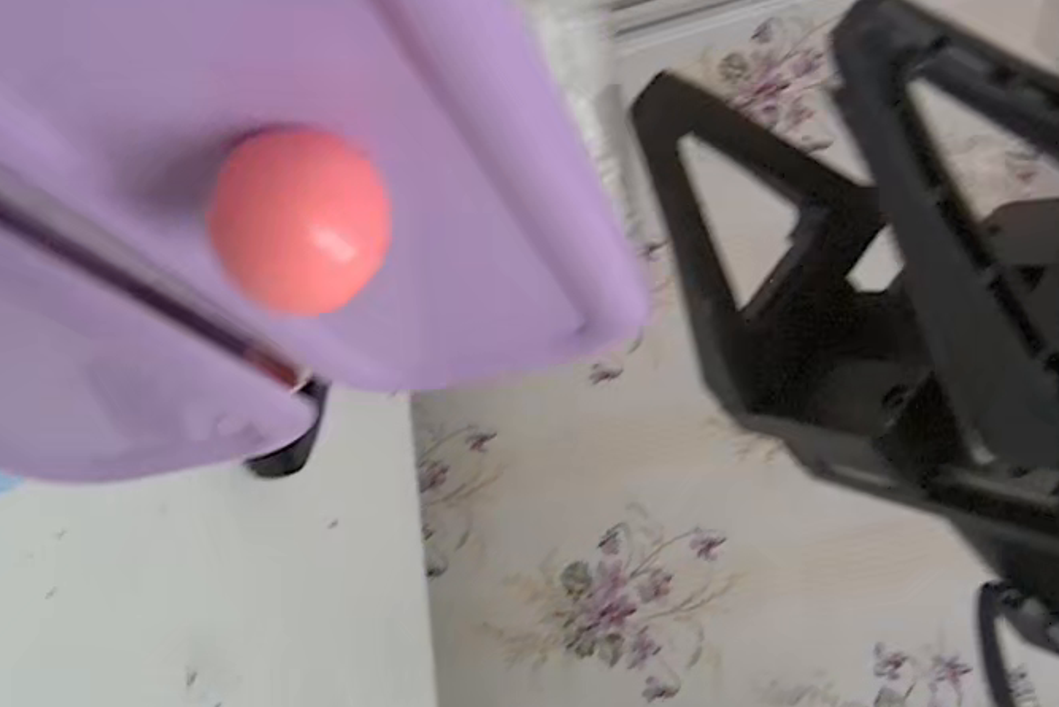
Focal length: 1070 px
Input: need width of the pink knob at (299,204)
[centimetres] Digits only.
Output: 2.2
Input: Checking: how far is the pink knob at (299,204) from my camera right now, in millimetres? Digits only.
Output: 128
